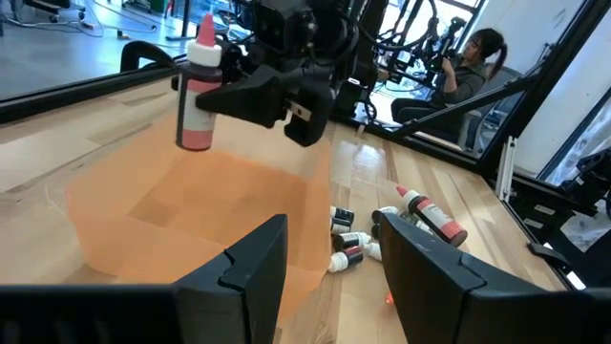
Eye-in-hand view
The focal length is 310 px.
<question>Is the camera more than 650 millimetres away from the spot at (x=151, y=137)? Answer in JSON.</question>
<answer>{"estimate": false}</answer>
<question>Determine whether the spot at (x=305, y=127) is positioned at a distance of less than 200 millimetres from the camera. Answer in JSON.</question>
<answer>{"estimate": false}</answer>
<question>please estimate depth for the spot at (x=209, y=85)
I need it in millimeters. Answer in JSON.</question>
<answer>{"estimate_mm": 266}</answer>
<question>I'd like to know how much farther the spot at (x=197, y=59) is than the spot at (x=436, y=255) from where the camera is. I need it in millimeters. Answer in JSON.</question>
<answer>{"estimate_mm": 182}</answer>
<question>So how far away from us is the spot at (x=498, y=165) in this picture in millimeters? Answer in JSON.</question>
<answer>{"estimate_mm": 699}</answer>
